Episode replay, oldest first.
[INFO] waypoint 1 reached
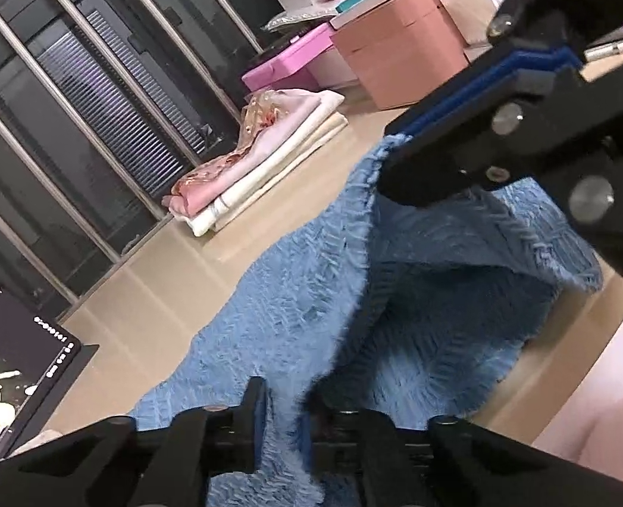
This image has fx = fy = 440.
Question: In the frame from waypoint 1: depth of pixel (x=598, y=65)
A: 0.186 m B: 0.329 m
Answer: B

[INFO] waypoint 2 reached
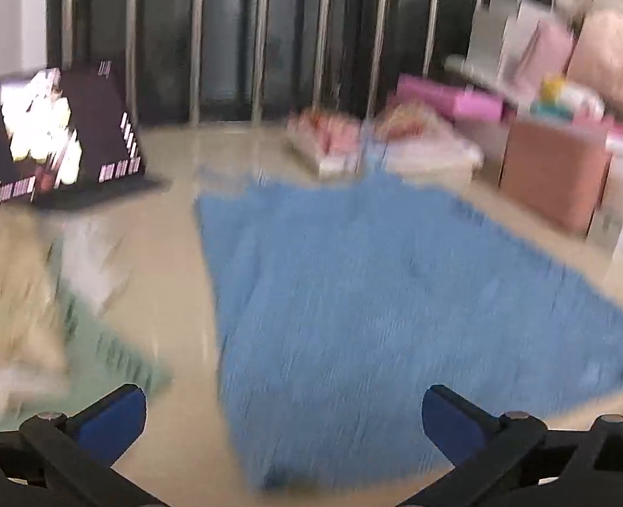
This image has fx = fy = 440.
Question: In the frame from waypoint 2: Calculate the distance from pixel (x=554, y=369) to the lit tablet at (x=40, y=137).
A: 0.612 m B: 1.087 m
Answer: A

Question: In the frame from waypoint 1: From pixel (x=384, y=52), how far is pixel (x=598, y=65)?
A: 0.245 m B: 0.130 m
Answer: A

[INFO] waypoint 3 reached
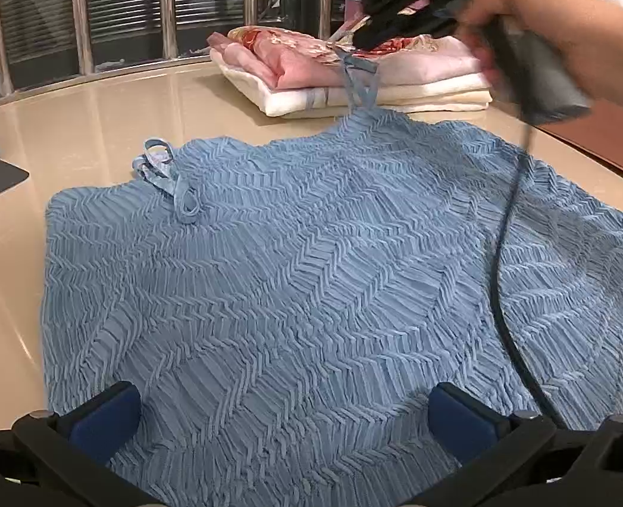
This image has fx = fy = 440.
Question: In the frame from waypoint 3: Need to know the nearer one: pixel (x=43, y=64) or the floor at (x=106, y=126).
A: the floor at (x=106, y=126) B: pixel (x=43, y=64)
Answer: A

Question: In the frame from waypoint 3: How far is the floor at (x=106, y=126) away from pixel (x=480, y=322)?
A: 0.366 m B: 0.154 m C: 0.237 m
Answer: A

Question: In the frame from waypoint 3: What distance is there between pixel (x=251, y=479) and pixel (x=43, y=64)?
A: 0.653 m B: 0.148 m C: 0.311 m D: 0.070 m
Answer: A

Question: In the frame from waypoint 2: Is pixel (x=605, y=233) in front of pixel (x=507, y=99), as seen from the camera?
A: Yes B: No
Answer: A

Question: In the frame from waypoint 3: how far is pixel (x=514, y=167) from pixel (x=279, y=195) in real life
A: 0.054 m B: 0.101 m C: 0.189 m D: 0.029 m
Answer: C

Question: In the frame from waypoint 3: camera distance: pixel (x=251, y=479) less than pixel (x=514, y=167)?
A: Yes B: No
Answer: A

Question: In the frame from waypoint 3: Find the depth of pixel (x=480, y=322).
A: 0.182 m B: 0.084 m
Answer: A

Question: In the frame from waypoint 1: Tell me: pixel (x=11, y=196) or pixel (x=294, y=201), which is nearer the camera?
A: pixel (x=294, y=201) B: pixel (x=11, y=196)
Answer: A

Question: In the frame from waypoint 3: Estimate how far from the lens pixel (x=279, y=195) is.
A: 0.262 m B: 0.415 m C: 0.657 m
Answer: A

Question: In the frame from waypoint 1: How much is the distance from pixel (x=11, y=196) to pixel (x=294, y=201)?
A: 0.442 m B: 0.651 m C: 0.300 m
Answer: B

